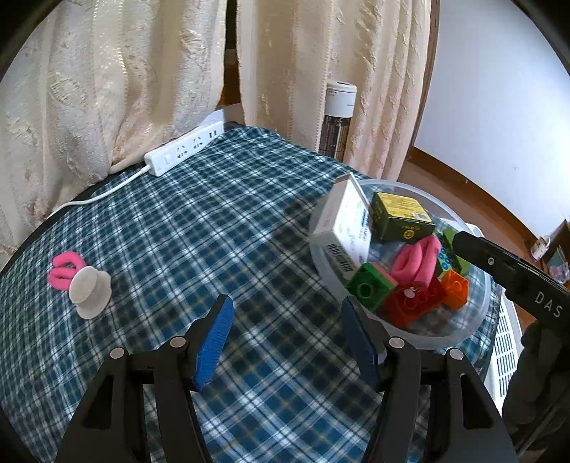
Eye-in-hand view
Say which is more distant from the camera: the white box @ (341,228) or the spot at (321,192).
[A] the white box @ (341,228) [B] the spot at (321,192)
[B] the spot at (321,192)
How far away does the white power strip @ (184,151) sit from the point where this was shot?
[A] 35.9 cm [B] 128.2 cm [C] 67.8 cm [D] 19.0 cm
[A] 35.9 cm
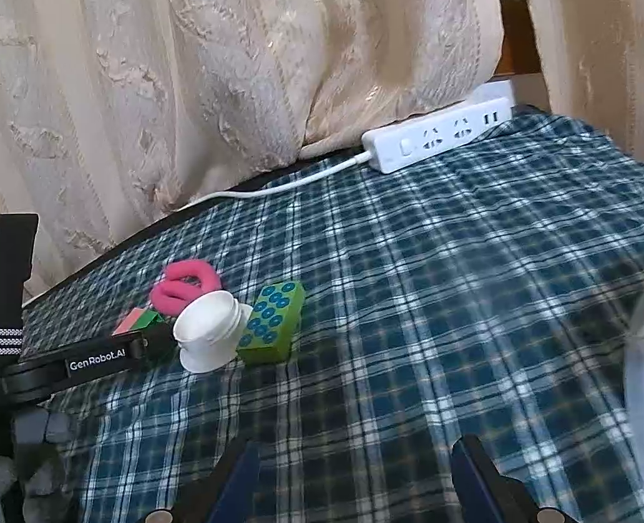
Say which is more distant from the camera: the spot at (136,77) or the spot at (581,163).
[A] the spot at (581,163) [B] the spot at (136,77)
[B] the spot at (136,77)
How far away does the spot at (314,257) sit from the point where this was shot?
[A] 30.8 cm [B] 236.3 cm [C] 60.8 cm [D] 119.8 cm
[A] 30.8 cm
